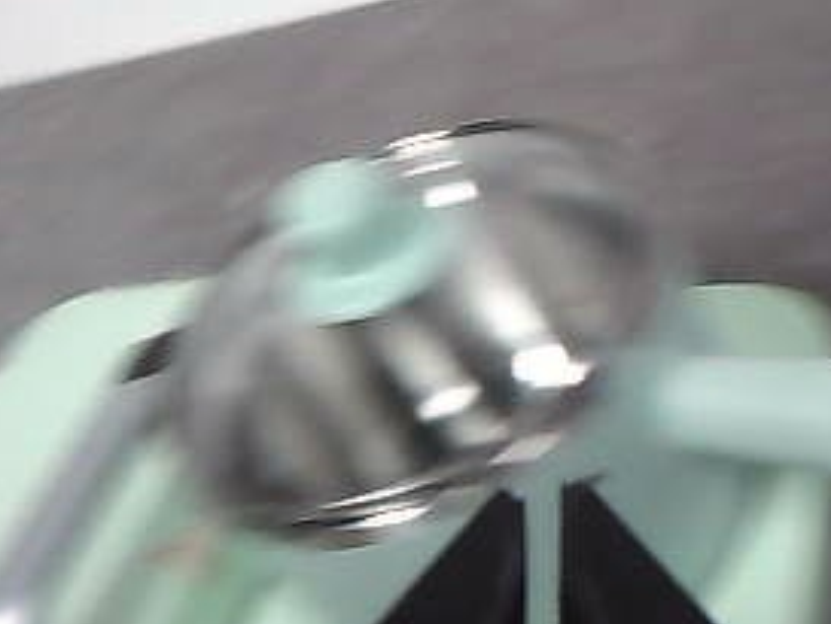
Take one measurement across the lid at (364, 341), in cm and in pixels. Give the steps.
Actual size ~ 14.5 cm
Opposite edges: (182, 430), (633, 211)
Size in the image = sqrt((633 - 182)**2 + (430 - 211)**2) = 501 px
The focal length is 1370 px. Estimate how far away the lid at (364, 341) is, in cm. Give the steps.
Depth = focal length * actual size / size in the image = 1370 * 14.5 / 501 = 39.7 cm
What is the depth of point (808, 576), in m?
0.380
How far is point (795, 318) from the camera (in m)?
0.442
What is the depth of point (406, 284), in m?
0.371
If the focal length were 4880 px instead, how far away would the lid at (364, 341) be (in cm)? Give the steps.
Depth = focal length * actual size / size in the image = 4880 * 14.5 / 501 = 141.2 cm
